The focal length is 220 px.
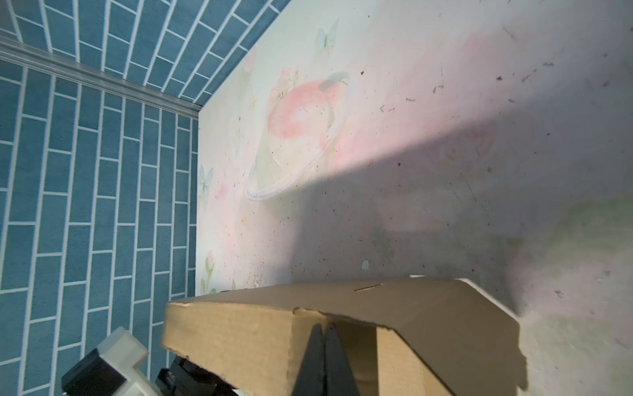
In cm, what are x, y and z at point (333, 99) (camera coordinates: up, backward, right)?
(13.4, -29.6, 1.5)

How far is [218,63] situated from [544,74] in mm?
629

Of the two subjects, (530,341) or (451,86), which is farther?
(451,86)

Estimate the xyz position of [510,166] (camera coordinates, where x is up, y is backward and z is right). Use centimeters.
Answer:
(2.9, -16.7, 14.1)

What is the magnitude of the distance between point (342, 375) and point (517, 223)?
0.558 ft

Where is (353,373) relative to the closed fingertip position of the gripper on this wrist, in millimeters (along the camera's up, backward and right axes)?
(-17, -2, 15)

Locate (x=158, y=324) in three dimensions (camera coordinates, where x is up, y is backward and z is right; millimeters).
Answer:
(-300, -608, -450)

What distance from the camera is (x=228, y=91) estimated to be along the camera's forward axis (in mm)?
537

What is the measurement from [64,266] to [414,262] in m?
0.731

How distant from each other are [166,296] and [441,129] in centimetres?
75.8

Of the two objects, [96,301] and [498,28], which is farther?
[96,301]

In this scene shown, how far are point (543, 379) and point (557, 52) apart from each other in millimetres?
207

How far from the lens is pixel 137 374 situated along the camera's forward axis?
19.0 cm

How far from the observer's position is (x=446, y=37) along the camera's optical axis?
0.665 ft

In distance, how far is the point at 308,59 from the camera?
337 mm

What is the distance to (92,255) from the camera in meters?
0.531

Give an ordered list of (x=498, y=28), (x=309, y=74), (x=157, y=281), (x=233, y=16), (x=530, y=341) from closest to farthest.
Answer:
(x=530, y=341)
(x=498, y=28)
(x=309, y=74)
(x=233, y=16)
(x=157, y=281)

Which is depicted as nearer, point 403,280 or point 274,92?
point 403,280

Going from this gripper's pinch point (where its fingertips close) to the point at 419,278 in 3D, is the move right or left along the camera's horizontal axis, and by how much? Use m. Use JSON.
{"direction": "right", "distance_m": 0.091}

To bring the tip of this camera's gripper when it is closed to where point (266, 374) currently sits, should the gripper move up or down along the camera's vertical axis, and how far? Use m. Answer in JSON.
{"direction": "down", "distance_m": 0.027}

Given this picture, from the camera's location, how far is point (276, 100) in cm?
39.0

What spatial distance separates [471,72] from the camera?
18.8 centimetres

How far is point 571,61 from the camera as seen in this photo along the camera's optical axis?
0.486ft

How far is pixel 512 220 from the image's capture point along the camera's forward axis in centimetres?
16.4

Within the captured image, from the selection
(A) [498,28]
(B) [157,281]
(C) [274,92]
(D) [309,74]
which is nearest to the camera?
(A) [498,28]

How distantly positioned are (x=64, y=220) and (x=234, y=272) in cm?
41.6

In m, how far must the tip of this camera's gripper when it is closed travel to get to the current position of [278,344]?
0.027
